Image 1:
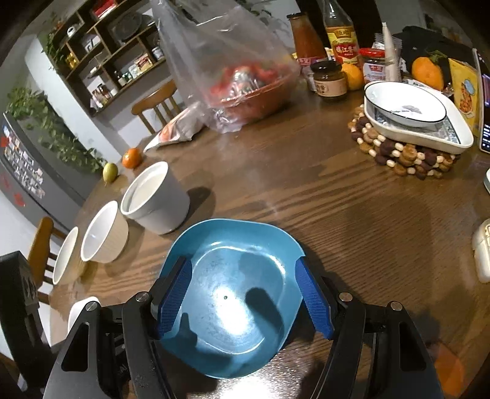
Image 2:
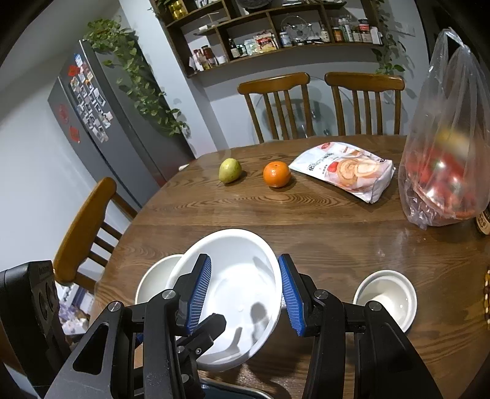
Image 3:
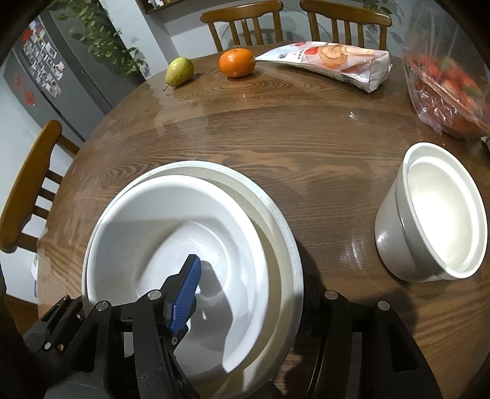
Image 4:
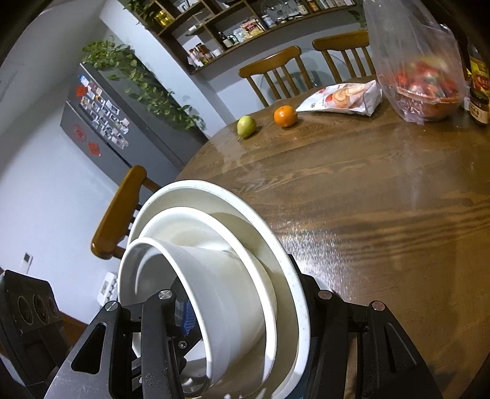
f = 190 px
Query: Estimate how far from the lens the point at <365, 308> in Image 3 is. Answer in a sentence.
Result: The distance from the camera to the point at <365, 308> in Image 3 is 0.068 m.
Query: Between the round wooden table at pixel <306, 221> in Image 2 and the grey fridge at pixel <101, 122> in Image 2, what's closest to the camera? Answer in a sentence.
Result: Looking at the round wooden table at pixel <306, 221> in Image 2 and the grey fridge at pixel <101, 122> in Image 2, the camera sits closer to the round wooden table.
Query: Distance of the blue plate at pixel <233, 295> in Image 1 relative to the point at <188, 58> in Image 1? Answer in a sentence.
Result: Measured in 3D, the distance from the point at <188, 58> in Image 1 to the blue plate at pixel <233, 295> in Image 1 is 0.324 m.
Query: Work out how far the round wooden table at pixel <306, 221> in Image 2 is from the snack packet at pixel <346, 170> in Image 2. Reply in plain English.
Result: Straight-line distance, the round wooden table at pixel <306, 221> in Image 2 to the snack packet at pixel <346, 170> in Image 2: 0.125 m.
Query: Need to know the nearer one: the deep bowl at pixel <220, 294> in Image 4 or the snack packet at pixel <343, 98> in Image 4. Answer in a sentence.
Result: Of the two, the deep bowl at pixel <220, 294> in Image 4 and the snack packet at pixel <343, 98> in Image 4, the one nearest the camera is the deep bowl.
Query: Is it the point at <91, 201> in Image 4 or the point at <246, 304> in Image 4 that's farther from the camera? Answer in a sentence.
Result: Seen from the camera, of the point at <91, 201> in Image 4 and the point at <246, 304> in Image 4 the further one is the point at <91, 201> in Image 4.
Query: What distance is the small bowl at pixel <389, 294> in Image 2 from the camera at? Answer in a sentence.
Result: Judging by eye, the small bowl at pixel <389, 294> in Image 2 is 0.171 m from the camera.
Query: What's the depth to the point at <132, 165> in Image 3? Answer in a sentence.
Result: Relative to the camera, the point at <132, 165> in Image 3 sits at a depth of 0.219 m.
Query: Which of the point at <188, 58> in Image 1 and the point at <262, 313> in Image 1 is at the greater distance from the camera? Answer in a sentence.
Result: Comparing the point at <188, 58> in Image 1 with the point at <262, 313> in Image 1, the object at greater depth is the point at <188, 58> in Image 1.
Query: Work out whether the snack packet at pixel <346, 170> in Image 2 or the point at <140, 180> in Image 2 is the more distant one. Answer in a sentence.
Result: Of the snack packet at pixel <346, 170> in Image 2 and the point at <140, 180> in Image 2, the more distant from the viewpoint is the point at <140, 180> in Image 2.
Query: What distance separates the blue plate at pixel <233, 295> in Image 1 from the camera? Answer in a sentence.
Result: The range from the camera to the blue plate at pixel <233, 295> in Image 1 is 0.147 m.
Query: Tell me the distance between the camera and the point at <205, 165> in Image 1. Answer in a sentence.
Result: The point at <205, 165> in Image 1 appears at a camera distance of 0.298 m.
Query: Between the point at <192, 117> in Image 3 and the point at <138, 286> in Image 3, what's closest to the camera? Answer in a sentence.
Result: For the point at <192, 117> in Image 3 versus the point at <138, 286> in Image 3, closer to the camera is the point at <138, 286> in Image 3.
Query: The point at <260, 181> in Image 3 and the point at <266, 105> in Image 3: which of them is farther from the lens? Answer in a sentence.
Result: Of the pair the point at <260, 181> in Image 3 and the point at <266, 105> in Image 3, the one farther out is the point at <266, 105> in Image 3.
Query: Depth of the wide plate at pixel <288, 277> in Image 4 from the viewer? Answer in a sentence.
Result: Looking through the camera, the wide plate at pixel <288, 277> in Image 4 is about 0.064 m away.
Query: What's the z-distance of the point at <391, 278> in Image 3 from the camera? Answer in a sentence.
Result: The scene depth at the point at <391, 278> in Image 3 is 0.100 m.
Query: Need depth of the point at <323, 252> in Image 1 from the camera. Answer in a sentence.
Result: Relative to the camera, the point at <323, 252> in Image 1 sits at a depth of 0.144 m.
